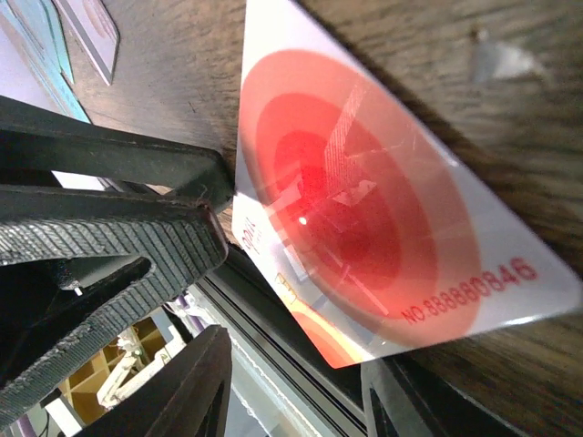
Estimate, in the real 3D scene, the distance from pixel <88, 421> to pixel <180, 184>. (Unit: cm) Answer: 98.6 cm
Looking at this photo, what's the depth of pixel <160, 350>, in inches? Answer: 51.3 in
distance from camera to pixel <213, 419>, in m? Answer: 0.085 m
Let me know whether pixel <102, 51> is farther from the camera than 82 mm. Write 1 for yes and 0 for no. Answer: 1
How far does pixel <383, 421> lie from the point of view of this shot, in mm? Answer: 81 mm
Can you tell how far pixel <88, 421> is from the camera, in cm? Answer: 82.7 cm
